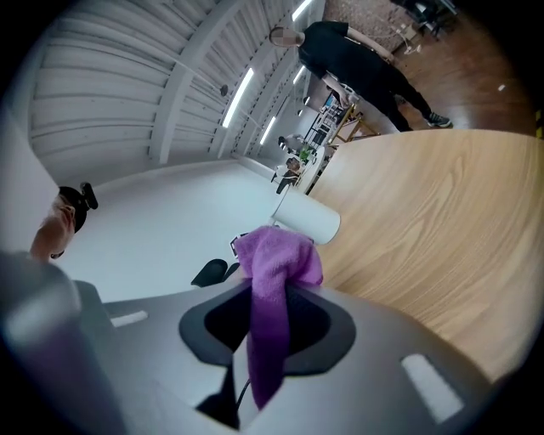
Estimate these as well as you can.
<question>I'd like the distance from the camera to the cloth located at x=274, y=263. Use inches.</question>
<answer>Depth: 3.7 in.</answer>
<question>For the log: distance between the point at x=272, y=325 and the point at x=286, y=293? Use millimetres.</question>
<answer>approx 30 mm</answer>
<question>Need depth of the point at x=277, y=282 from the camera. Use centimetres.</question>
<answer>Somewhere near 9.0 cm.</answer>
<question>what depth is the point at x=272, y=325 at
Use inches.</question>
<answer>Roughly 3.3 in.</answer>
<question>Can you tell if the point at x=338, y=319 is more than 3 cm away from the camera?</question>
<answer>Yes.</answer>
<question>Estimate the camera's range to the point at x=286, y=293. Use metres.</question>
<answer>0.090 m.</answer>
